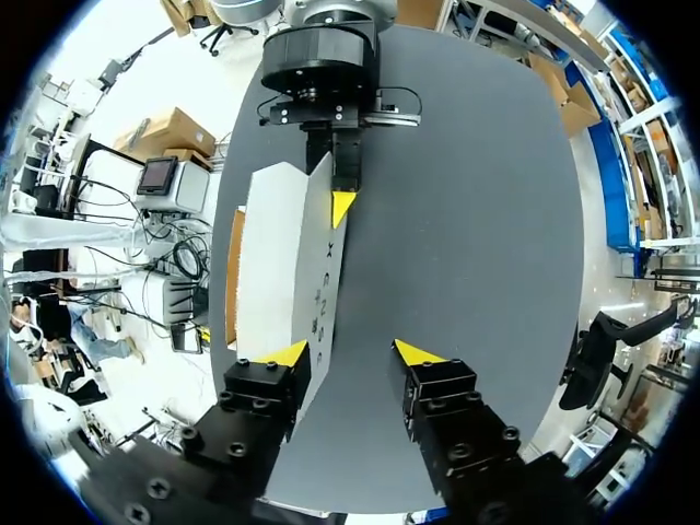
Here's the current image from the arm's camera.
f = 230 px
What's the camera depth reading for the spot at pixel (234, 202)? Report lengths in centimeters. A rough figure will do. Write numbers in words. thirty-one centimetres
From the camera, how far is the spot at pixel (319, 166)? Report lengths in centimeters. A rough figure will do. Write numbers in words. fifteen centimetres
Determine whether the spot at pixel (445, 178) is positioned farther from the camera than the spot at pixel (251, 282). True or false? true
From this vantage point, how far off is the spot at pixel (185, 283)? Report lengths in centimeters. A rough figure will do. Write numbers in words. ninety-two centimetres
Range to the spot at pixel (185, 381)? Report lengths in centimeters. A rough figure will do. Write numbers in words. one hundred nine centimetres
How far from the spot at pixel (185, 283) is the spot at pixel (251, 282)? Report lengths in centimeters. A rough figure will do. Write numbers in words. one hundred thirteen centimetres
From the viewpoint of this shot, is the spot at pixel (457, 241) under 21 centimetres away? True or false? false
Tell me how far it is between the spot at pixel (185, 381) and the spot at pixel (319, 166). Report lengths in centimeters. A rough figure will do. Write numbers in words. one hundred sixty-nine centimetres
